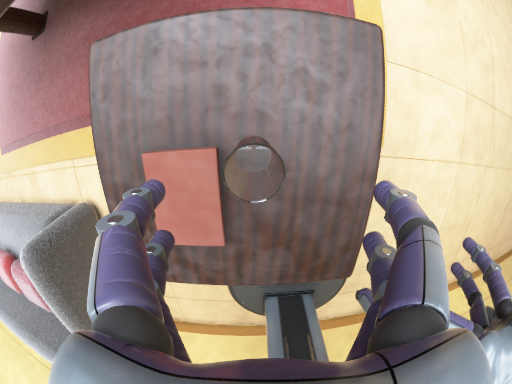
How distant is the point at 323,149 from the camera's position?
1.083 feet

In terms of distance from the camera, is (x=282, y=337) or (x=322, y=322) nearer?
(x=282, y=337)

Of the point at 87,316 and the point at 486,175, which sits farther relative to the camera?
the point at 486,175

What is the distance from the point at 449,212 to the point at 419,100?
2.970ft

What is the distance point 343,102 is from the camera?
300 millimetres

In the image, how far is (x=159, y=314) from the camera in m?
0.05

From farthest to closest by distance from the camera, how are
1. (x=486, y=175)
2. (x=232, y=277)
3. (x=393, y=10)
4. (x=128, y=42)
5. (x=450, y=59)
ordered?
(x=486, y=175), (x=450, y=59), (x=393, y=10), (x=232, y=277), (x=128, y=42)

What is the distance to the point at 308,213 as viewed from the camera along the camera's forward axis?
0.38 metres

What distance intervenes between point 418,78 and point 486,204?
150.1 cm

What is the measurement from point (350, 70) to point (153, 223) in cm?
45.6

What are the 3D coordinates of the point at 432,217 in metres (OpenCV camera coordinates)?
(1.243, 0.180, 1.097)

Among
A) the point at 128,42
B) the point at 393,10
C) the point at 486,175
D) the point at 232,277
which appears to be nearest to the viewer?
the point at 128,42

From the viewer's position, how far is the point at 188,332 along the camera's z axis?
1.33 metres

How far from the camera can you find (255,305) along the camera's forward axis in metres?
0.96

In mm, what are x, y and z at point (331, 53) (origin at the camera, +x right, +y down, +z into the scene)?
(121, -222, 269)

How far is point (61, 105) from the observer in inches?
30.06

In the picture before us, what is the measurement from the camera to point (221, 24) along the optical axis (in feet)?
0.82

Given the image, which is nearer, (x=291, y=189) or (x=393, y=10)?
(x=291, y=189)

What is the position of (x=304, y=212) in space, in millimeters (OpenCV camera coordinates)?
(89, 37, 374)

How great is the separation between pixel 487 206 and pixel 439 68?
4.796 feet

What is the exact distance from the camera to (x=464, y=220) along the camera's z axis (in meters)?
1.13

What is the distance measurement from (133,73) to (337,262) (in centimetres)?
55.0

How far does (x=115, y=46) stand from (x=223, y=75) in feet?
0.72
